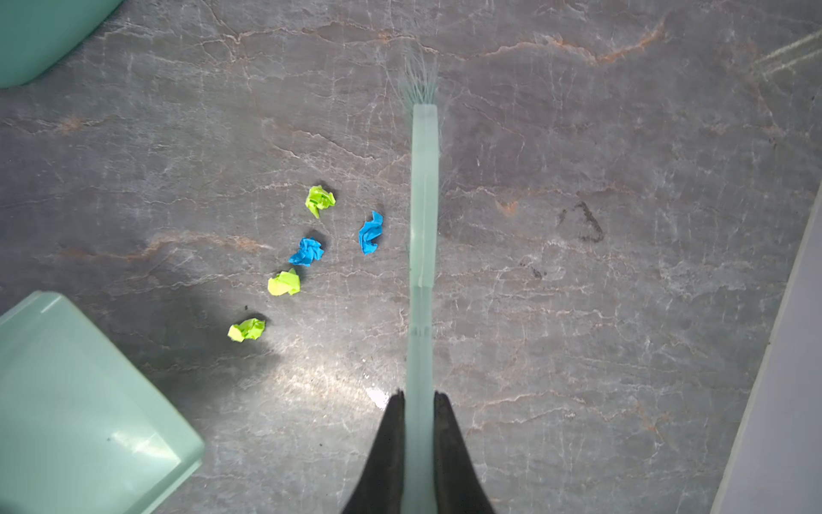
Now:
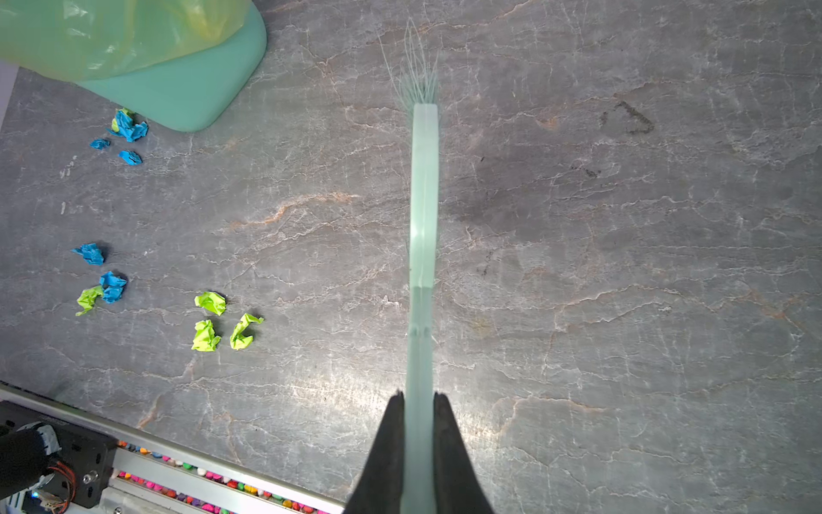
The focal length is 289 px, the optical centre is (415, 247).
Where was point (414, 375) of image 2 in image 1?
on the gripper
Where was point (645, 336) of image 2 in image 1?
[549, 438]
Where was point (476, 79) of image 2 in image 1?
[439, 131]
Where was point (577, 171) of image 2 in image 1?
[525, 269]
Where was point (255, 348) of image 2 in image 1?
hidden
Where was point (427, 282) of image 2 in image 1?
moved
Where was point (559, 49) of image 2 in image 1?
[536, 121]
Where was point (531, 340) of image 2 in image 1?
hidden
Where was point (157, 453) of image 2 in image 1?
out of view
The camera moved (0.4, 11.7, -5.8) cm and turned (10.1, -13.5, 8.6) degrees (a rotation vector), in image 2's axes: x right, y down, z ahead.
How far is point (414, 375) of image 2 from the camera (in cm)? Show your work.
In image 1: it moves with the camera, so can't triangulate
Depth by eye ≈ 8.8 cm
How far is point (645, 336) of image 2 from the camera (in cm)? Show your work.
In image 1: (549, 438)
Lens distortion: small, but non-square pixels can throw off triangulation
Depth by eye ≈ 26.8 cm
